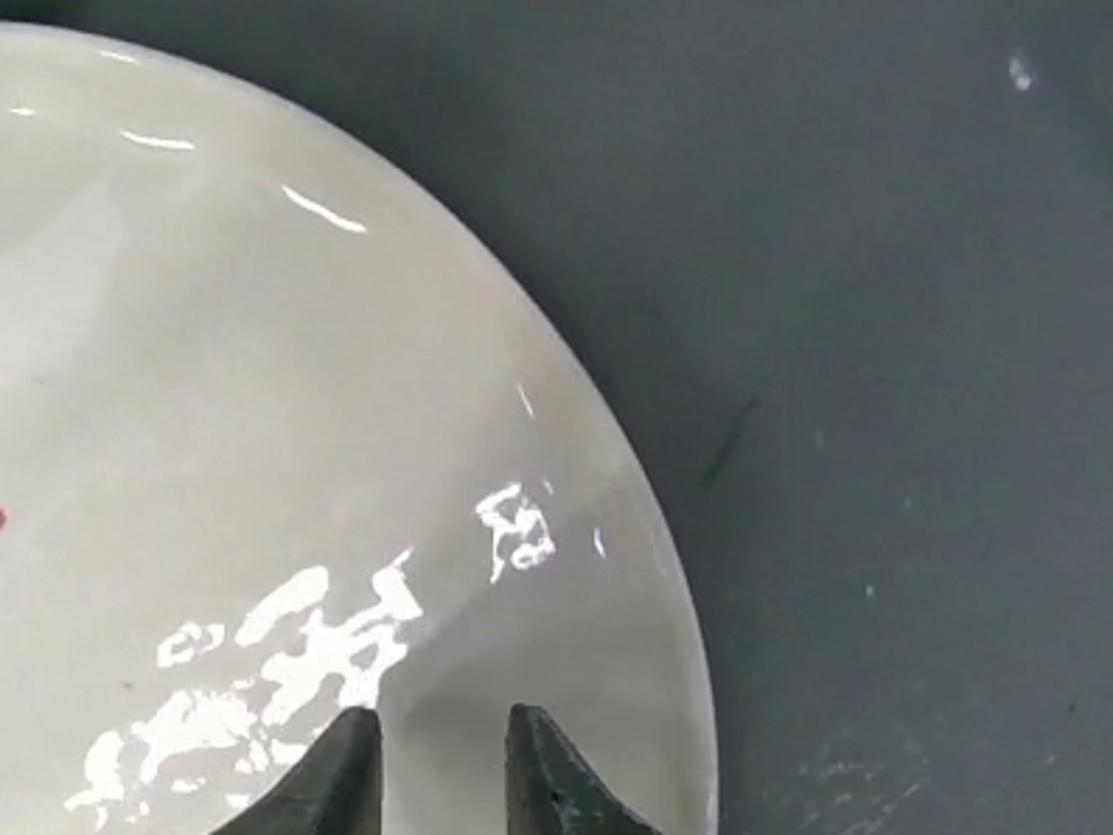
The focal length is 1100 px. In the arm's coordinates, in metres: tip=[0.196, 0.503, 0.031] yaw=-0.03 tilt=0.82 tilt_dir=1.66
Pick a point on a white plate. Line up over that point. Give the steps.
White plate: at (287, 472)
Going straight down, the gripper lands at: (450, 720)
Offset right in the image: about -0.023 m
Offset up in the image: about 0.035 m
Image right, in the arm's axes = (cos(yaw), sin(yaw)) = (cos(-0.03), sin(-0.03)) = (1.000, -0.030)
Image up, in the arm's axes = (-sin(yaw), cos(yaw)) = (0.030, 1.000)
Move = offset right * image right + offset up * image up = -0.023 * (1.000, -0.030) + 0.035 * (0.030, 1.000) = (-0.022, 0.036) m
Target = tip + move = (0.196, 0.503) + (-0.022, 0.036) = (0.174, 0.539) m
Length of the move = sqrt((-0.022)^2 + 0.036^2) = 0.042 m
Already lined up (within 0.02 m)? 0.042 >= 0.02, so no
